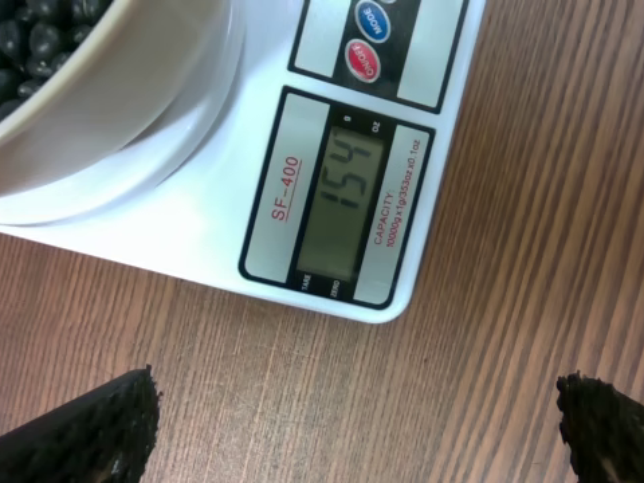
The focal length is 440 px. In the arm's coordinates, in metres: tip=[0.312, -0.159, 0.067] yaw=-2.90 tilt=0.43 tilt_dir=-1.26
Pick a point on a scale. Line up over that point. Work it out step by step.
Scale: at (263, 200)
Going straight down, the gripper lands at: (373, 322)
Offset right in the image ≈ -0.038 m
Offset up in the image ≈ 0.046 m
Image right, in the arm's axes = (cos(yaw), sin(yaw)) = (cos(-2.90), sin(-2.90)) = (-0.971, -0.239)
Image up, in the arm's axes = (-sin(yaw), cos(yaw)) = (0.239, -0.971)
Move = offset right · image right + offset up · image up = -0.038 · (-0.971, -0.239) + 0.046 · (0.239, -0.971) = (0.048, -0.036) m
Goal = tip + move = (0.312, -0.159) + (0.048, -0.036) = (0.360, -0.195) m
Distance to move = √(0.048² + (-0.036)²) = 0.060 m
Lined up to begin with (within 0.02 m)? 0.060 ≥ 0.02, so no
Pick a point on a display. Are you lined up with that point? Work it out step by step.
Display: at (356, 149)
Going straight down, the gripper lands at: (373, 322)
Offset right in the image ≈ -0.006 m
Offset up in the image ≈ 0.065 m
Image right, in the arm's axes = (cos(yaw), sin(yaw)) = (cos(-2.90), sin(-2.90)) = (-0.971, -0.239)
Image up, in the arm's axes = (-sin(yaw), cos(yaw)) = (0.239, -0.971)
Move = offset right · image right + offset up · image up = -0.006 · (-0.971, -0.239) + 0.065 · (0.239, -0.971) = (0.021, -0.062) m
Goal = tip + move = (0.312, -0.159) + (0.021, -0.062) = (0.333, -0.221) m
Distance to move = √(0.021² + (-0.062)²) = 0.065 m
Lined up (within 0.02 m)? 0.065 ≥ 0.02, so no
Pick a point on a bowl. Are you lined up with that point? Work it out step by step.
Bowl: at (114, 87)
Going straight down, the gripper lands at: (373, 322)
Offset right in the image ≈ -0.046 m
Offset up in the image ≈ 0.063 m
Image right, in the arm's axes = (cos(yaw), sin(yaw)) = (cos(-2.90), sin(-2.90)) = (-0.971, -0.239)
Image up, in the arm's axes = (-sin(yaw), cos(yaw)) = (0.239, -0.971)
Move = offset right · image right + offset up · image up = -0.046 · (-0.971, -0.239) + 0.063 · (0.239, -0.971) = (0.060, -0.050) m
Goal = tip + move = (0.312, -0.159) + (0.060, -0.050) = (0.372, -0.209) m
Distance to move = √(0.060² + (-0.050)²) = 0.078 m
Lined up (within 0.02 m)? 0.078 ≥ 0.02, so no
